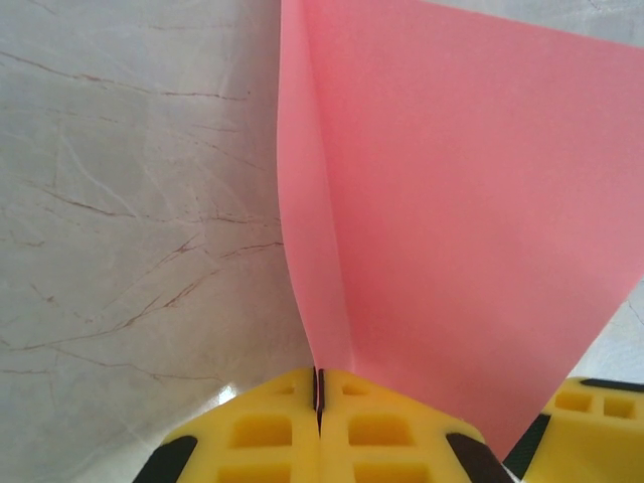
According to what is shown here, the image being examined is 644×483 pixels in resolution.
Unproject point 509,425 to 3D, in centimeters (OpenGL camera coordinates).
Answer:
(6.2, -5.8, -12.5)

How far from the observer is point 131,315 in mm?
82

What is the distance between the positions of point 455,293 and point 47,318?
96 millimetres

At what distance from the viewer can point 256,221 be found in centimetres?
9.2

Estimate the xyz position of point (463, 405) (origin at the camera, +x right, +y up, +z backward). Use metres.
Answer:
(0.046, -0.051, -0.122)

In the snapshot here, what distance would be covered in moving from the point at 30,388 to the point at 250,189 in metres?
0.06

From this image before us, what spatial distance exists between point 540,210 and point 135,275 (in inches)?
3.88

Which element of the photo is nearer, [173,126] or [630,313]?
[173,126]

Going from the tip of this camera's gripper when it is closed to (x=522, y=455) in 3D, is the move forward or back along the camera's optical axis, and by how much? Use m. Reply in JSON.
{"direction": "forward", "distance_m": 0.036}

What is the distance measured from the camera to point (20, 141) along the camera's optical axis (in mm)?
66

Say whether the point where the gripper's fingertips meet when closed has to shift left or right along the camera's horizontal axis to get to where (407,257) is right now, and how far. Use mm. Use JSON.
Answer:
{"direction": "right", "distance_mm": 24}

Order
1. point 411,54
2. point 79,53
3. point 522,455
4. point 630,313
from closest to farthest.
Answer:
point 79,53 → point 411,54 → point 522,455 → point 630,313

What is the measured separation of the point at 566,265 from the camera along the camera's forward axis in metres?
0.10

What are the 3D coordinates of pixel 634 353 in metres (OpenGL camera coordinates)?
(0.197, -0.069, -0.242)

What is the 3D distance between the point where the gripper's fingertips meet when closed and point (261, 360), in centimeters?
1.7

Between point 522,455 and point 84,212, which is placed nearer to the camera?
point 84,212

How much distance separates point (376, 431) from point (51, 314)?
0.06 metres

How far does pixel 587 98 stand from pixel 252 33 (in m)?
0.08

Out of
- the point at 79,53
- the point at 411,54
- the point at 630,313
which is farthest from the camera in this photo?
the point at 630,313

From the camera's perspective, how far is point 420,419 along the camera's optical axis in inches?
2.62

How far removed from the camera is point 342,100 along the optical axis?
0.315 feet

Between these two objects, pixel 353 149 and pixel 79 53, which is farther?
pixel 353 149

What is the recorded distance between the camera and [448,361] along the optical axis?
0.12 metres

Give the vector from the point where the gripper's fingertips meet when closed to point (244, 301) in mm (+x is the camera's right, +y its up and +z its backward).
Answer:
(-18, 21, -2)

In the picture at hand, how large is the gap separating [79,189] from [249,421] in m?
0.05

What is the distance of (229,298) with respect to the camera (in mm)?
93

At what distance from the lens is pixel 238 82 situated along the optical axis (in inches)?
3.29
